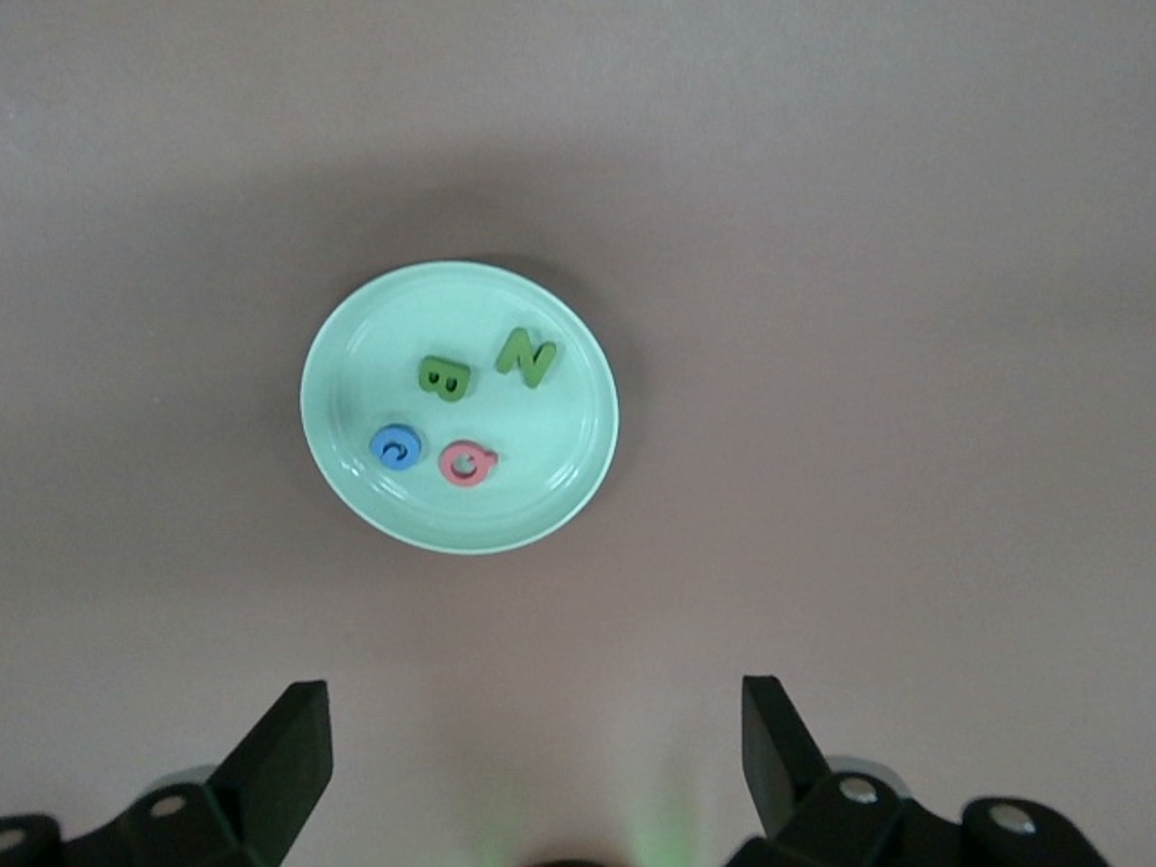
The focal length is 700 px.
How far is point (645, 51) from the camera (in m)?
0.375
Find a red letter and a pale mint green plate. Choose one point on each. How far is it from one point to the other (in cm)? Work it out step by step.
Red letter: pixel (468, 465), depth ≈ 47.3 cm
Pale mint green plate: pixel (353, 360), depth ≈ 44.1 cm
Gap in the image plane ≈ 9.6 cm
Depth gap = 47.3 - 44.1 = 3.2 cm
Total distance = √(gap in the image plane² + depth gap²) = √(9.6² + 3.2²) = 10.1 cm
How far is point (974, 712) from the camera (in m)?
0.582
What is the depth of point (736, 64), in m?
0.378
